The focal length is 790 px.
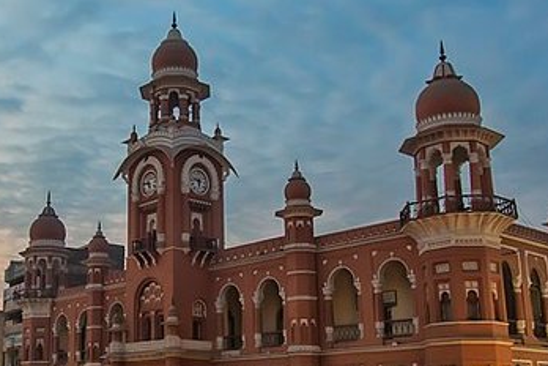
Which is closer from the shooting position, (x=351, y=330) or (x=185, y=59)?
(x=351, y=330)

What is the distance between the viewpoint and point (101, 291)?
4852 cm

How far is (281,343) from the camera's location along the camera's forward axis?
39649 mm

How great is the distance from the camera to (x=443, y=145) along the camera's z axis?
3501 cm

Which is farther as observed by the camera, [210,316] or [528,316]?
[210,316]

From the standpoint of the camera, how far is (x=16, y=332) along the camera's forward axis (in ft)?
233

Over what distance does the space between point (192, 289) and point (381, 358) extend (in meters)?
11.9

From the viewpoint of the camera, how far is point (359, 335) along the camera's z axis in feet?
121

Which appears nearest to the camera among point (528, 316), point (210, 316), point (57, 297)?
point (528, 316)

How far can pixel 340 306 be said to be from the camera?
40935 millimetres

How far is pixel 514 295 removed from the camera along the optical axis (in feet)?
120

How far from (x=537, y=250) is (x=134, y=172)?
2217 centimetres

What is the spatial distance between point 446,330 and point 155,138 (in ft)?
67.0

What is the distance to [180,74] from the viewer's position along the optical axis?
154ft

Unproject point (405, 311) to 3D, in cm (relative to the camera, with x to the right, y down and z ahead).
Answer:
(626, 623, 3922)

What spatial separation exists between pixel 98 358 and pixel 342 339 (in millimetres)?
17280

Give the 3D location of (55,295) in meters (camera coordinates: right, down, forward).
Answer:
(-15.20, 7.86, 53.77)

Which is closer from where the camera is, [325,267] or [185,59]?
[325,267]

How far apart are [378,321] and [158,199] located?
15.1m

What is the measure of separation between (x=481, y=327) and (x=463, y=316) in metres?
0.76

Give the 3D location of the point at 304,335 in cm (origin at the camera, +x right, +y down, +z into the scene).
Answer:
(142, 723, 3788)

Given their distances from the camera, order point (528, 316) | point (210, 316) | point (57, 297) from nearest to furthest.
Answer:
point (528, 316), point (210, 316), point (57, 297)

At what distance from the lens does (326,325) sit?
38264 millimetres
